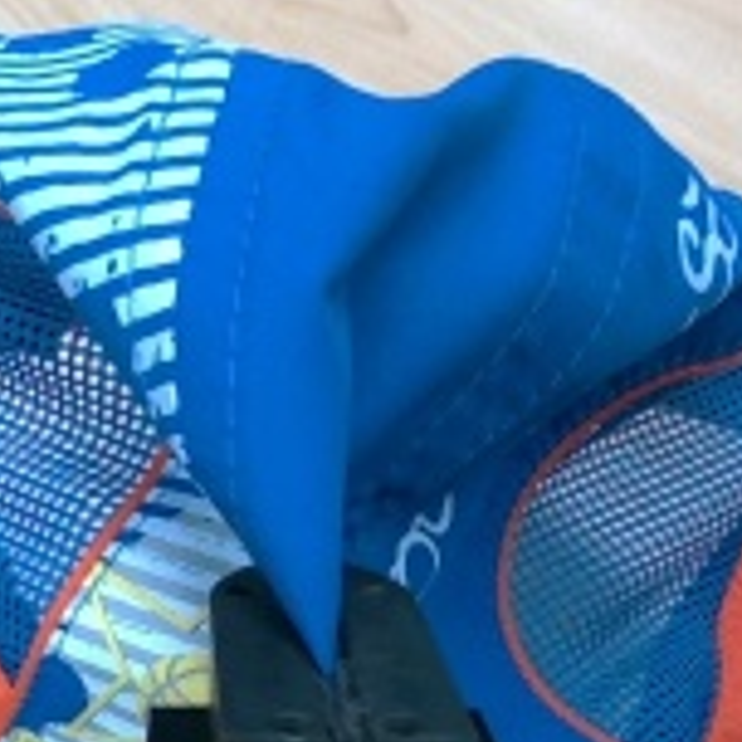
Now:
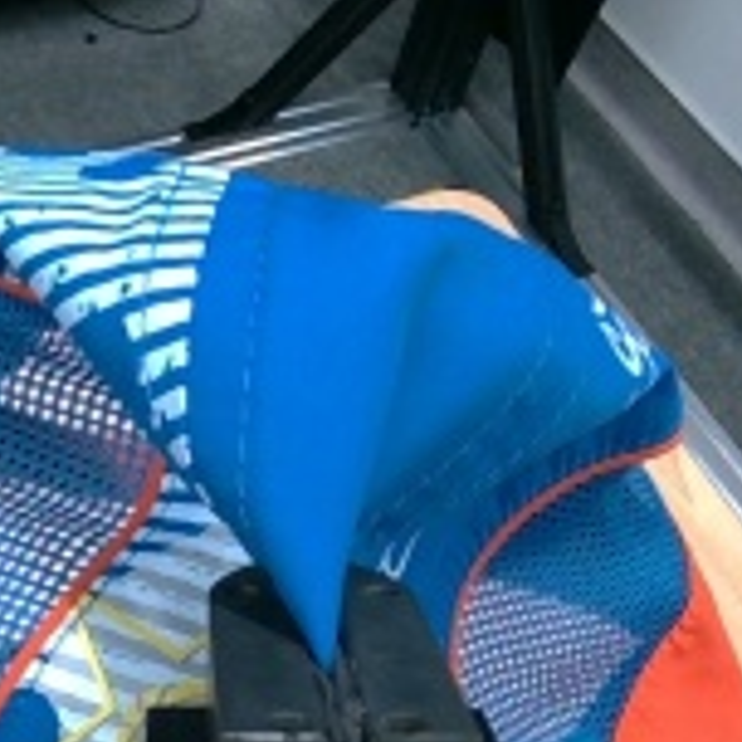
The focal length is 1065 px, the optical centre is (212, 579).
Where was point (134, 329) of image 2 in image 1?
moved
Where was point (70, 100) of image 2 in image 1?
out of view
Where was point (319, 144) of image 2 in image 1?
out of view
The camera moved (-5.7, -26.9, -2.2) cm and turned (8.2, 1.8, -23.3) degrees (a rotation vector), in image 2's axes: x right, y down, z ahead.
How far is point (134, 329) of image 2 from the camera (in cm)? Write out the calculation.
In image 1: it moved, so can't triangulate
Depth by eye: about 9.7 cm
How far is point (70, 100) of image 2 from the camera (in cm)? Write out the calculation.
In image 1: out of view, so can't triangulate
Depth by eye: about 146.7 cm
